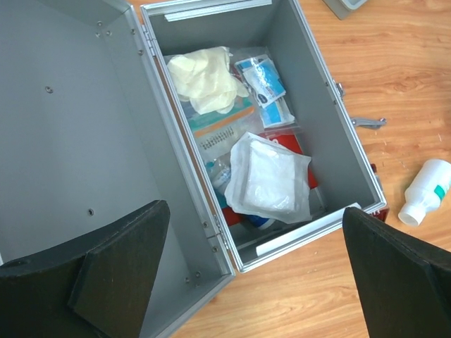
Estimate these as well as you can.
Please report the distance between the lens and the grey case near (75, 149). 7.8 inches.
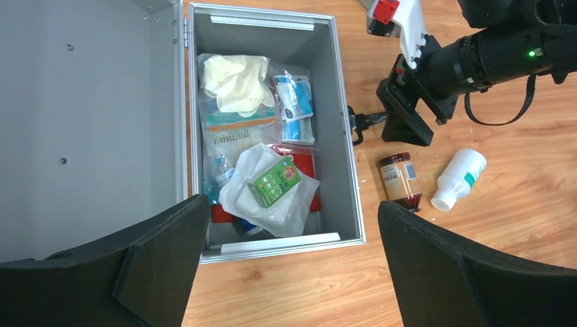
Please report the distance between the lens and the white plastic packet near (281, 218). 13.1 inches.
